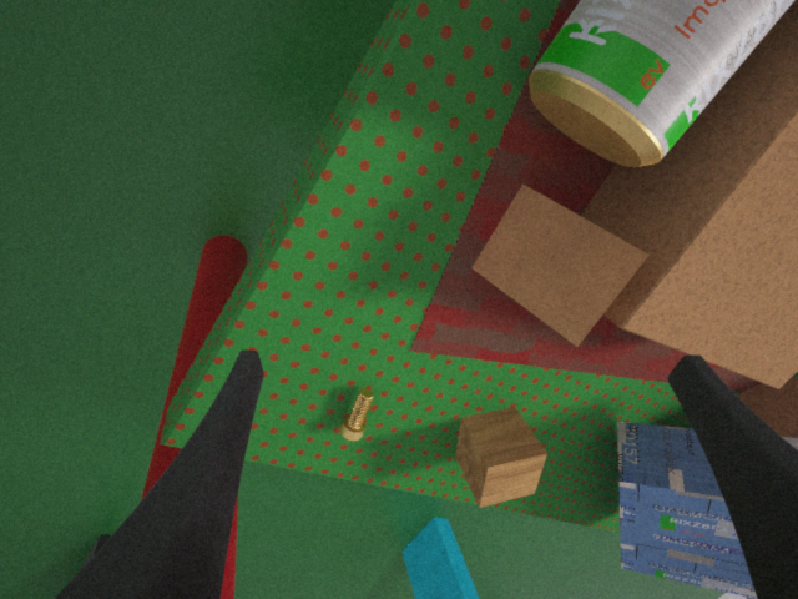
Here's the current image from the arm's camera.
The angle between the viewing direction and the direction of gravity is 35 deg.
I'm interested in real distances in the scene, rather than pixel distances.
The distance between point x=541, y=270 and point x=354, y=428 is 12 cm.
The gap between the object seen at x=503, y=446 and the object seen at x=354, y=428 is 6 cm.
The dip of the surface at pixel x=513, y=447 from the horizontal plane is 90 deg.
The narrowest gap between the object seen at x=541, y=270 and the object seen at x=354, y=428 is 8 cm.
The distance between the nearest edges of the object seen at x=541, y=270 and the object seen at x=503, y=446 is 9 cm.
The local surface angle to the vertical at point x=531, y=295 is 28 deg.
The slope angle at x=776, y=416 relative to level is 90 deg.
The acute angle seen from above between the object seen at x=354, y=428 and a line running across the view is 69 deg.
